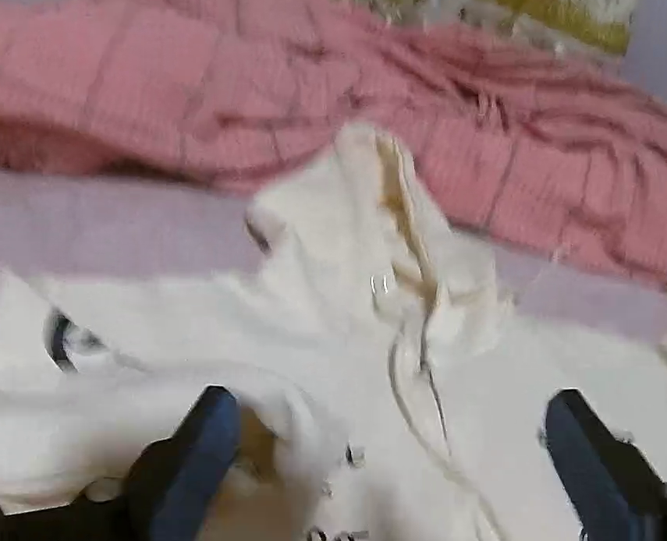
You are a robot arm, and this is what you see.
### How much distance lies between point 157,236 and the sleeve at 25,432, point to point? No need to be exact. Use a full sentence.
Measured point to point, point 157,236 and the sleeve at 25,432 are 243 millimeters apart.

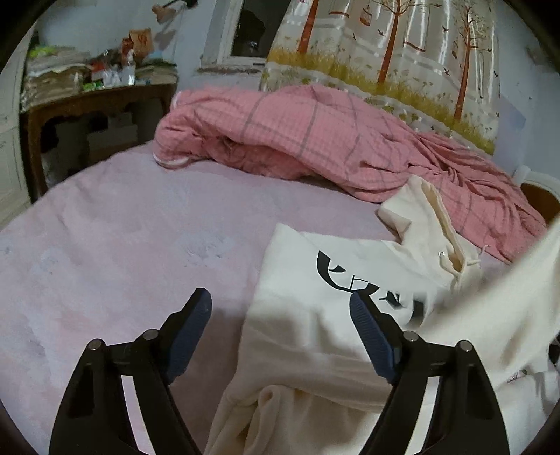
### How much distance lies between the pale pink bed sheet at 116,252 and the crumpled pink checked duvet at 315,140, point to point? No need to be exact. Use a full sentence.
Measured point to point, the pale pink bed sheet at 116,252 and the crumpled pink checked duvet at 315,140 are 379 millimeters apart.

